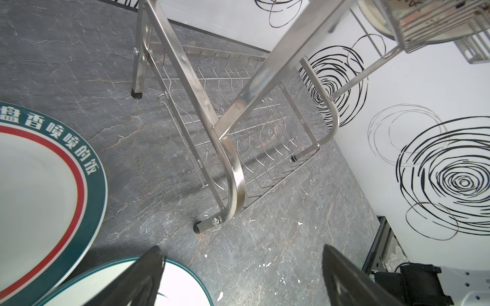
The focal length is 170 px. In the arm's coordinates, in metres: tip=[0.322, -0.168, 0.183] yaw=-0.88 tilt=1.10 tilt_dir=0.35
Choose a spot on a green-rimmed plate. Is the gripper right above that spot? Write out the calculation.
Green-rimmed plate: pixel (53, 182)
Going straight down, the gripper lands at: (171, 260)
Offset right in the image ≈ -0.134 m
Offset up in the image ≈ 0.069 m
Image right, in the arm's axes = (cos(yaw), sin(yaw)) = (cos(-0.88), sin(-0.88)) = (0.637, -0.771)
Image up, in the arm's axes = (-sin(yaw), cos(yaw)) = (0.771, 0.637)
Move = offset right × image right + offset up × image up = -0.134 × (0.637, -0.771) + 0.069 × (0.771, 0.637) = (-0.032, 0.147) m
Goal = tip + move = (0.322, -0.168) + (-0.032, 0.147) = (0.290, -0.021) m
Distance to move = √((-0.032)² + 0.147²) = 0.150 m
Lined up (within 0.02 m)? 0.150 ≥ 0.02, so no
